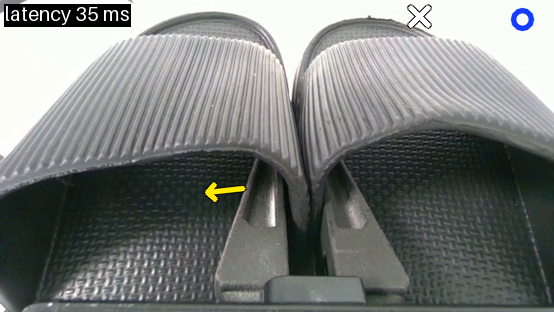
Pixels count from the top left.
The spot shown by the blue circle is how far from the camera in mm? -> 359 millimeters
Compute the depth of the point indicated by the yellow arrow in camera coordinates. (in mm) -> 104 millimeters
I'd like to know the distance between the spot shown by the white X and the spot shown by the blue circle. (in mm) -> 121 millimeters
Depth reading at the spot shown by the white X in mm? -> 390 millimeters
